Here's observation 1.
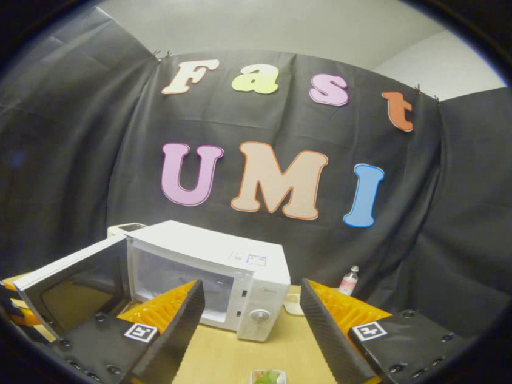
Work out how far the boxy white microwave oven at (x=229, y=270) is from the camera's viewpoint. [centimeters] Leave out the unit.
38.1

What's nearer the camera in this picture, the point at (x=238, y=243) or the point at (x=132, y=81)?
point at (x=238, y=243)

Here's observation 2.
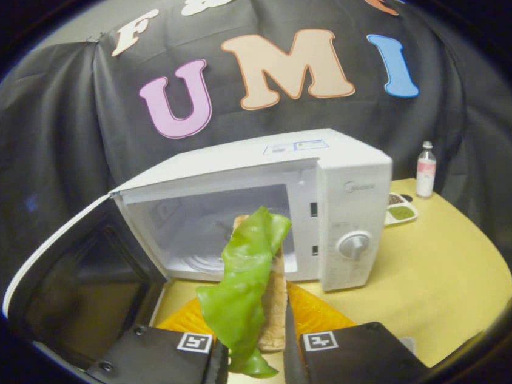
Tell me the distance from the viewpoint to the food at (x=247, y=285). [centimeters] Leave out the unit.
8.4

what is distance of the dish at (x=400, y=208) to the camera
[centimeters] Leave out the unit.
42.3

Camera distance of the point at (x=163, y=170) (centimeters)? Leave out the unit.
33.1

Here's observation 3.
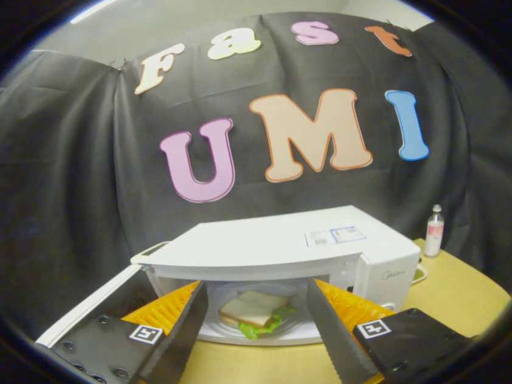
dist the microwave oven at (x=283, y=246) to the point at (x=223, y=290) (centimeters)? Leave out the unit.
27.0

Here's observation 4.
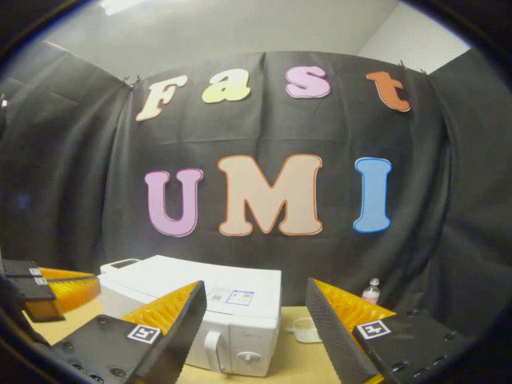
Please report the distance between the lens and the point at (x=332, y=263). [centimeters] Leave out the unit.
61.9

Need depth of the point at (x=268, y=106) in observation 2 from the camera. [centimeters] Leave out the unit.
53.9

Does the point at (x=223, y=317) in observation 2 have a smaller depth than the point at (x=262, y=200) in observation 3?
yes

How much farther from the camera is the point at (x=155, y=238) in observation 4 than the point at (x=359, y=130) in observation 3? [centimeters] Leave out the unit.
18.1

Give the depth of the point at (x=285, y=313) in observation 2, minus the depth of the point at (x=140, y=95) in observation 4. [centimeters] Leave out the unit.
-75.4

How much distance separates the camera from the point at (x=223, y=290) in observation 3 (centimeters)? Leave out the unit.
42.1

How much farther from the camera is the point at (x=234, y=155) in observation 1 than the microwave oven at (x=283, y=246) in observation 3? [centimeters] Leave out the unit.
53.1

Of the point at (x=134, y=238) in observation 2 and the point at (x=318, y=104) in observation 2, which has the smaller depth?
point at (x=134, y=238) in observation 2

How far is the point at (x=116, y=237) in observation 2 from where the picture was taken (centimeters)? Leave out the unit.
24.3

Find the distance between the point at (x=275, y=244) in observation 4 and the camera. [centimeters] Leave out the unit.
65.2

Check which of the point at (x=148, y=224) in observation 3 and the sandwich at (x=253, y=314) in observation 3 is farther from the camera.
point at (x=148, y=224) in observation 3

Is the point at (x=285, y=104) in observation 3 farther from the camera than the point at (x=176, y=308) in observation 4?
yes

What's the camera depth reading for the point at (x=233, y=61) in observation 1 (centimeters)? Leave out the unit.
80.7

